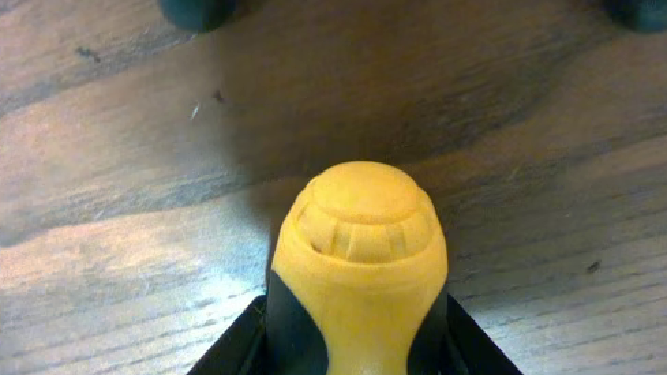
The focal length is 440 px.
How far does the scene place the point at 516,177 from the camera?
3.25 inches

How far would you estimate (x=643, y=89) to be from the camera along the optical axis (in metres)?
0.073

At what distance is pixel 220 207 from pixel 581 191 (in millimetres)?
72

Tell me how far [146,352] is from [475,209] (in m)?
0.088

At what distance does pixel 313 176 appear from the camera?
0.088 m

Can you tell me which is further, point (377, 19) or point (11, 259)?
point (11, 259)

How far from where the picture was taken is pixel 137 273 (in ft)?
0.341

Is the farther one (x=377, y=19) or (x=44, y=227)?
(x=44, y=227)

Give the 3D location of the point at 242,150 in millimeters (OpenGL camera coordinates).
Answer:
(-18, 7, -88)

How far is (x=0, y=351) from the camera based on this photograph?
0.396ft

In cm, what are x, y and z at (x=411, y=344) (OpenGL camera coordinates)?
(1.2, -2.5, -7.0)

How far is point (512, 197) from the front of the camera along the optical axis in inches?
3.31

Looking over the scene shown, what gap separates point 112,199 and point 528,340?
3.76 inches

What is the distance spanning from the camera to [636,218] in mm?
82

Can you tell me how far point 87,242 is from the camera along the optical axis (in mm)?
102

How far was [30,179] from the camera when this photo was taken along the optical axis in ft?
0.321

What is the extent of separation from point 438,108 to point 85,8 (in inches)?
2.67

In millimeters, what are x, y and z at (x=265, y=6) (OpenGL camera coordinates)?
(-12, 32, -77)

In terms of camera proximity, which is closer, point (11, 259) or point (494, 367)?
point (494, 367)

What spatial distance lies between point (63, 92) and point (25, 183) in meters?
0.025

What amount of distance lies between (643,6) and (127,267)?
11.1 centimetres
